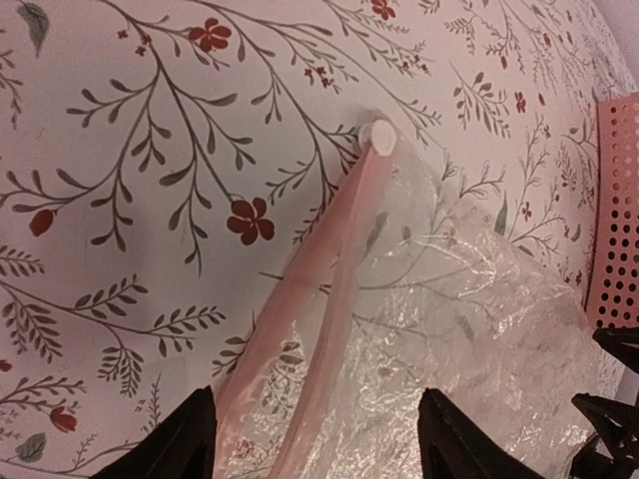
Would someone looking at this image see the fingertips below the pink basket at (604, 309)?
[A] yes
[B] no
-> A
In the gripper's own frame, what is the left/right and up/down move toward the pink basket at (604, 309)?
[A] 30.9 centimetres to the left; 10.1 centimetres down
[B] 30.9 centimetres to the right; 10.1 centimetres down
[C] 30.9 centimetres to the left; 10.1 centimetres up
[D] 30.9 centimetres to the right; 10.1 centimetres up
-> B
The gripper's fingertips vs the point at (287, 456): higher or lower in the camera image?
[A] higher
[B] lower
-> A
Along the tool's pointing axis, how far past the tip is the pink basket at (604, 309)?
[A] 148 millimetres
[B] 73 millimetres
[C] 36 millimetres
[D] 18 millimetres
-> A
